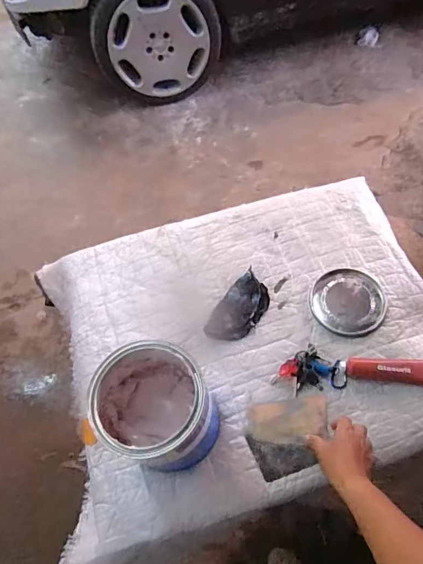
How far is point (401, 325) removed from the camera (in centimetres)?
81.3

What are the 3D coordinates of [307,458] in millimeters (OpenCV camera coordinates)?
(165, 303, 702)

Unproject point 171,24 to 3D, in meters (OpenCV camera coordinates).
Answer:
(-0.185, -1.226, 2.128)

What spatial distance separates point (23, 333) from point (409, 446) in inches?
59.91

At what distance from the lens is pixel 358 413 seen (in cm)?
73.2

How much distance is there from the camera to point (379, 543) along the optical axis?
46.8cm

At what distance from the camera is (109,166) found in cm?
225.6

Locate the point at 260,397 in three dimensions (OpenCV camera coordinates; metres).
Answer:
(0.090, 0.213, 0.765)

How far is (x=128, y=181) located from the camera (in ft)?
7.194

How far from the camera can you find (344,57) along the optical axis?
251.4 cm

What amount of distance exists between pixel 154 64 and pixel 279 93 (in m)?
0.682

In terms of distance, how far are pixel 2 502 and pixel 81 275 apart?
3.478 ft

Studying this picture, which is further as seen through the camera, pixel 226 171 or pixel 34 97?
pixel 34 97

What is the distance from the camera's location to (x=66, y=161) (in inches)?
90.03

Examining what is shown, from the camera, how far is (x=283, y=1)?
2316mm

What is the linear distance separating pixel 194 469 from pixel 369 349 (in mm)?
391

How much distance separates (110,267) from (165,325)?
0.202 m

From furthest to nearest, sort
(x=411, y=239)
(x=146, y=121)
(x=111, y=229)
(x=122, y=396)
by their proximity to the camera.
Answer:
(x=146, y=121)
(x=111, y=229)
(x=411, y=239)
(x=122, y=396)

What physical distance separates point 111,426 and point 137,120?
6.719 feet

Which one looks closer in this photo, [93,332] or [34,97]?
[93,332]

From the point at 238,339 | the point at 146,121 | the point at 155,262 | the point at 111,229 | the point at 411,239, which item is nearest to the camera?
the point at 238,339

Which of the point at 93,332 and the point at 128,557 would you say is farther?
the point at 93,332

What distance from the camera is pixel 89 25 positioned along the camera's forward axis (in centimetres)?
213.1
